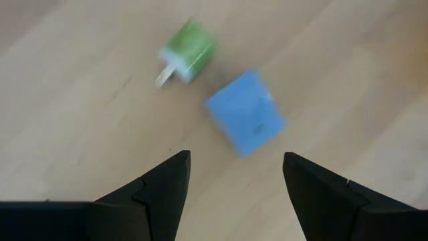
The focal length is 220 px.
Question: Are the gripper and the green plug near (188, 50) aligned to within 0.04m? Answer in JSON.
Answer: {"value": false}

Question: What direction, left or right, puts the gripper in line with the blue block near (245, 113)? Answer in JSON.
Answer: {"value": "right"}

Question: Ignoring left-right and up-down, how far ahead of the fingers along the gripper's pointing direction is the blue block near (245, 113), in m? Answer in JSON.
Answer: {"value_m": 0.066}

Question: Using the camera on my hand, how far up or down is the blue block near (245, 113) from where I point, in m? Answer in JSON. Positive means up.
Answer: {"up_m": 0.004}

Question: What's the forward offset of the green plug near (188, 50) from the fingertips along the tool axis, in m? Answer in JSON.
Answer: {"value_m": 0.066}

